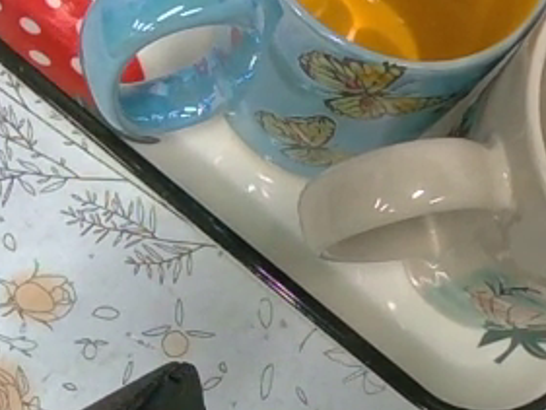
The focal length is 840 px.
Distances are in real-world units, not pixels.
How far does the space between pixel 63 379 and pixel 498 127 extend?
0.576 ft

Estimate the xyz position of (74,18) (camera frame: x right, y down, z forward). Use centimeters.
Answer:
(-6.8, -6.5, 32.0)

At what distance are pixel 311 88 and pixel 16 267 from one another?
130mm

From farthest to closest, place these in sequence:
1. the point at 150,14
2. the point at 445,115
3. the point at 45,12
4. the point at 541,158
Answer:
the point at 45,12 > the point at 445,115 > the point at 150,14 > the point at 541,158

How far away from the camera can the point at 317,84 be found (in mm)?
231

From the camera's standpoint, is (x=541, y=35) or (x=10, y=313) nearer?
(x=541, y=35)

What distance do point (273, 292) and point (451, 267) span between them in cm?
7.6

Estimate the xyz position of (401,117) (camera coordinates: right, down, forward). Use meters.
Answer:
(0.037, -0.025, 0.242)

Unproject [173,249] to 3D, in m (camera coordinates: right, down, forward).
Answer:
(-0.034, 0.017, 0.311)

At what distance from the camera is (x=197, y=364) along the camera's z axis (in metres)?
0.303

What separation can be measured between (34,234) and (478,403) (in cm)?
17.1

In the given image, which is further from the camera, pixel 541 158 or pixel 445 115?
pixel 445 115

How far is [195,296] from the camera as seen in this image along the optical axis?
1.011 feet

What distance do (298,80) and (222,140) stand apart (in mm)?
86

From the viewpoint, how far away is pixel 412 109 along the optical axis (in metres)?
0.238

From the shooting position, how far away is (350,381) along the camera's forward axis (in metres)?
0.309

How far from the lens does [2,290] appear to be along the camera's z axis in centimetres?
30.0

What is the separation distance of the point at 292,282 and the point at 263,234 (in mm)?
24

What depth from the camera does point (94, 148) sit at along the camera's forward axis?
31.5 cm

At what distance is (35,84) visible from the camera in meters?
0.300

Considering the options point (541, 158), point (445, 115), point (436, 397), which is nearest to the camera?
point (541, 158)

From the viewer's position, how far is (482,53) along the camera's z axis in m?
0.214

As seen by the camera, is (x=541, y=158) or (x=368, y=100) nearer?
(x=541, y=158)
